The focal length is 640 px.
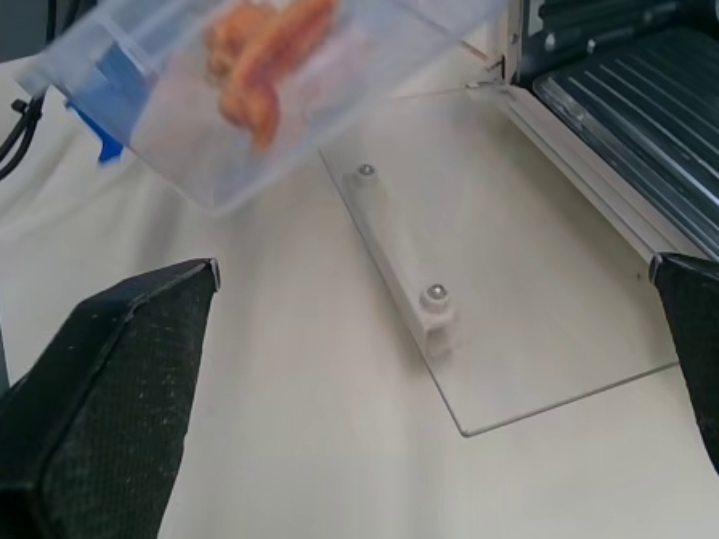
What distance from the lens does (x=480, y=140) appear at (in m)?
0.437

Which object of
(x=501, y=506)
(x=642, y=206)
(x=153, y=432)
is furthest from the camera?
(x=642, y=206)

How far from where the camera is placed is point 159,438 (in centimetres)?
8.3

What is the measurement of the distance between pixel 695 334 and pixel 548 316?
0.799ft

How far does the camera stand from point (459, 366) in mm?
315

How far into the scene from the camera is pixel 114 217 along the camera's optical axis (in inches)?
17.20

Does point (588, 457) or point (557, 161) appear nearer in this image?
point (588, 457)

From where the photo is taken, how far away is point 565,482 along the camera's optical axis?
26.8 cm

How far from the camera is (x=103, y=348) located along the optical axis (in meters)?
0.071

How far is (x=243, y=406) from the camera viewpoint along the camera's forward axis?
321mm

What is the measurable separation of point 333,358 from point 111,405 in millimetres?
262

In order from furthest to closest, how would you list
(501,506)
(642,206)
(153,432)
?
(642,206)
(501,506)
(153,432)

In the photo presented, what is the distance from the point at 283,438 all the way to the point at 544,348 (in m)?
0.133

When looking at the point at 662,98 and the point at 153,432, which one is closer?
the point at 153,432

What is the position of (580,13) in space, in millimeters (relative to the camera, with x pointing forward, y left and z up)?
(403, -147, 171)

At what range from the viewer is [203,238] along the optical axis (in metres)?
0.409

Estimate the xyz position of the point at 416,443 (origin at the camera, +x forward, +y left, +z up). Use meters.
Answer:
(0.292, -0.026, -0.078)

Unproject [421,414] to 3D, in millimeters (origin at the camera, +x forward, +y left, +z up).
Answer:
(302, -29, -68)

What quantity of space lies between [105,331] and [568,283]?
300 millimetres

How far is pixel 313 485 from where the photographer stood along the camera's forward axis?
0.945 ft

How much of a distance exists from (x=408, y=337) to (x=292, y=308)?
0.224 feet

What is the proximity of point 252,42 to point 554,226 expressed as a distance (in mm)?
200

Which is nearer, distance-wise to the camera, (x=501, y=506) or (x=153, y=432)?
(x=153, y=432)
